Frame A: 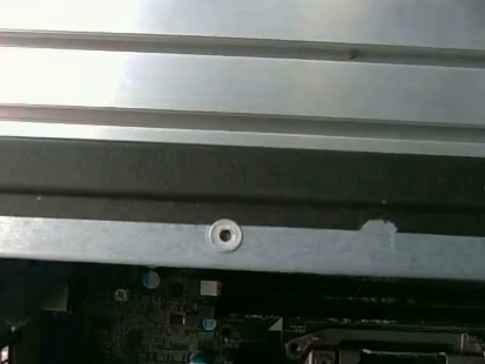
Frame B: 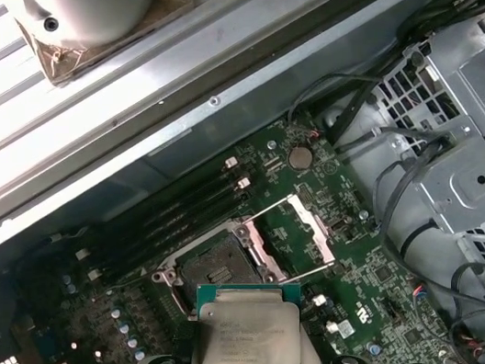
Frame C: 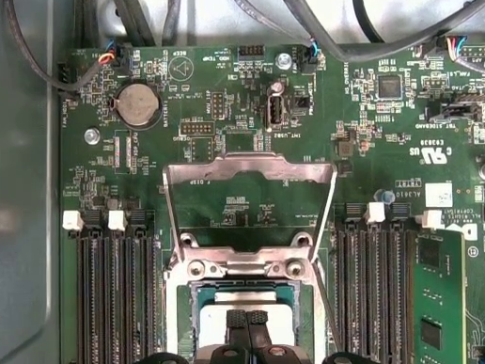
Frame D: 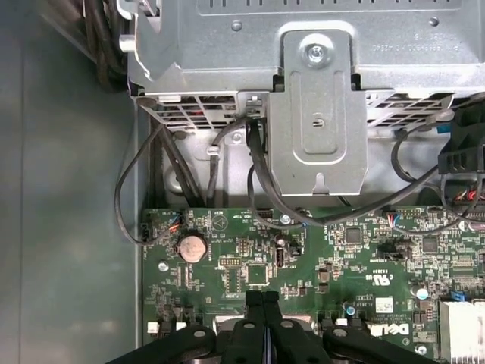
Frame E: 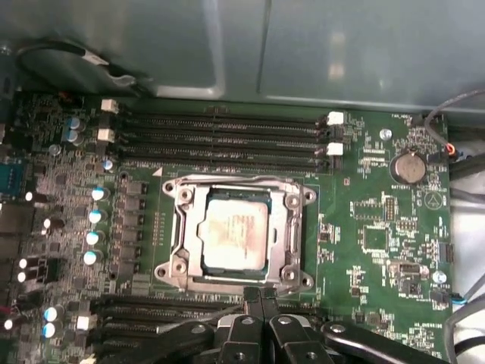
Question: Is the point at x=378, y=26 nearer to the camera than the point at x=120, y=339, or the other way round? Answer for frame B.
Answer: point at x=378, y=26

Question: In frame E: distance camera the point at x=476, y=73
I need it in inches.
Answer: 6.3

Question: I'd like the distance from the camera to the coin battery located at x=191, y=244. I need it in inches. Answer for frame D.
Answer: 8.9

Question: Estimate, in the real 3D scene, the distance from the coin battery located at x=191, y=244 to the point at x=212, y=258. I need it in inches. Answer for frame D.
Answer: 0.8

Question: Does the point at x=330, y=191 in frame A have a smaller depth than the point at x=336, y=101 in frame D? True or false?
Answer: true

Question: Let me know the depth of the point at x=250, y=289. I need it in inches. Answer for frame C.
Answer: 6.9

